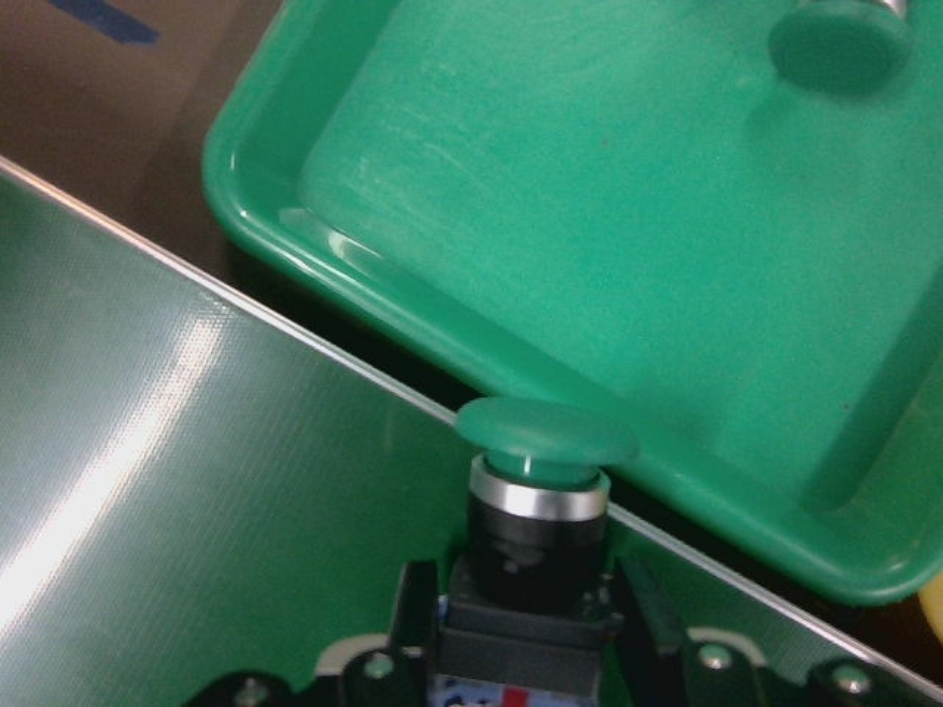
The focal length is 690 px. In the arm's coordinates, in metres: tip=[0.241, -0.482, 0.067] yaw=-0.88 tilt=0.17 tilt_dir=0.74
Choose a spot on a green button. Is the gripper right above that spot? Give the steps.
Green button: pixel (548, 445)
Spot straight below the gripper: (524, 600)
Gap right in the picture ≈ 0.005 m
Gap up in the picture ≈ 0.037 m
Picture right, in the arm's axes = (cos(yaw), sin(yaw)) = (cos(-0.88), sin(-0.88)) = (0.637, -0.771)
Picture up, in the arm's axes = (-sin(yaw), cos(yaw)) = (0.771, 0.637)
Move = gap right × picture right + gap up × picture up = 0.005 × (0.637, -0.771) + 0.037 × (0.771, 0.637) = (0.032, 0.020) m
Goal = tip + move = (0.241, -0.482) + (0.032, 0.020) = (0.273, -0.462) m
Length of the move = √(0.032² + 0.020²) = 0.038 m
Lined up (within 0.02 m)? 0.038 ≥ 0.02, so no
